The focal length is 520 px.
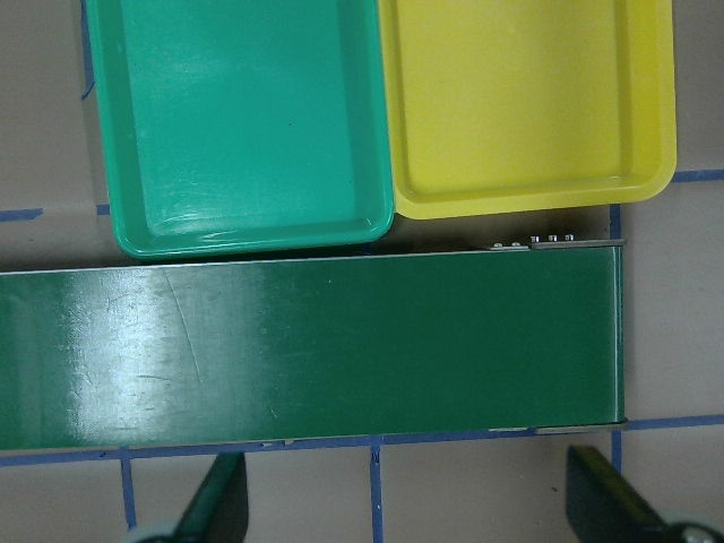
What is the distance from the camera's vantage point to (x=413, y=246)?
500 millimetres

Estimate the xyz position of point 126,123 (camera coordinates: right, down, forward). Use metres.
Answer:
(-0.221, -0.132, 0.476)

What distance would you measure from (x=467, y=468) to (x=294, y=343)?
0.732 feet

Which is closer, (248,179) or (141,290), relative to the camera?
(141,290)

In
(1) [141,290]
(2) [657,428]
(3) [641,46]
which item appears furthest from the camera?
(2) [657,428]

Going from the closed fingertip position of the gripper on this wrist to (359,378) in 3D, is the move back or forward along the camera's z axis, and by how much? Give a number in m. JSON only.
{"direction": "forward", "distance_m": 0.284}

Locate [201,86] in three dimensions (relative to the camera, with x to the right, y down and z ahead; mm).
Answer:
(-154, -167, 481)

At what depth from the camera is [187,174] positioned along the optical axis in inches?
19.17

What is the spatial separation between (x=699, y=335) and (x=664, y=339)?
35 mm

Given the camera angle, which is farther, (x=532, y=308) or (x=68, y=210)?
(x=68, y=210)

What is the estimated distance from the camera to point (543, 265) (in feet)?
1.43

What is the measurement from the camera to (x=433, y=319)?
17.28 inches

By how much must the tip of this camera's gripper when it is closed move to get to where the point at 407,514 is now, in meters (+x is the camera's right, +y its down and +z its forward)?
(0.028, 0.185, 0.361)

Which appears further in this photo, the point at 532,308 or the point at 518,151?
the point at 518,151

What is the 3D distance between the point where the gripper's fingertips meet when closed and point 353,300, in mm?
280

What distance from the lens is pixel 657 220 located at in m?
0.50

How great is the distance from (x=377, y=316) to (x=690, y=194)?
32.6 centimetres

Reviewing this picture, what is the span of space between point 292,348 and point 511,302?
0.19 m

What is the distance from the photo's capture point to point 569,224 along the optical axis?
19.68 inches

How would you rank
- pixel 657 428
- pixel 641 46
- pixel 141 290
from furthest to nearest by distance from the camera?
pixel 657 428 → pixel 641 46 → pixel 141 290

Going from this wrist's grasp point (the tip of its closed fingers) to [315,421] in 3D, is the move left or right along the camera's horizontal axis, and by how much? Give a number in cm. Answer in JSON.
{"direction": "left", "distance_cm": 5.7}

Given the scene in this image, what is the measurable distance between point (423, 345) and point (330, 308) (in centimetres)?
8.4

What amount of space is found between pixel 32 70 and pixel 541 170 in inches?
19.03

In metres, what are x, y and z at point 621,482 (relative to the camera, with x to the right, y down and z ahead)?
(0.060, 0.051, 0.124)

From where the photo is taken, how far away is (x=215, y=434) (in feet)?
1.47

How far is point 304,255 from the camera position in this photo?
0.49 meters

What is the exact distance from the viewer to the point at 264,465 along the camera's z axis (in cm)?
51.4
